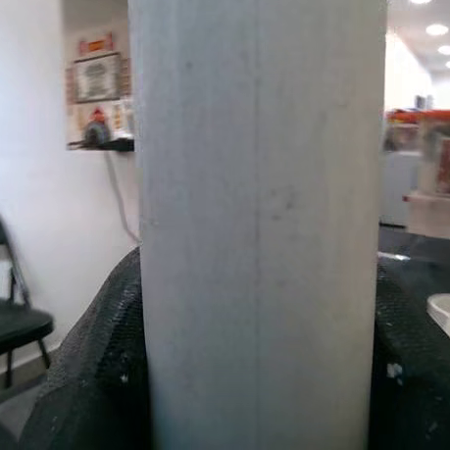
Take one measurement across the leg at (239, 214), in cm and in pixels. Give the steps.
Physical size: about 3.6 cm
Endpoints: (140, 214), (377, 214)
Size in the image = 377 - 140 = 237 px
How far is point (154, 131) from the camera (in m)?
0.058
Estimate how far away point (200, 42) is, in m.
0.054
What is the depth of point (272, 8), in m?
0.053
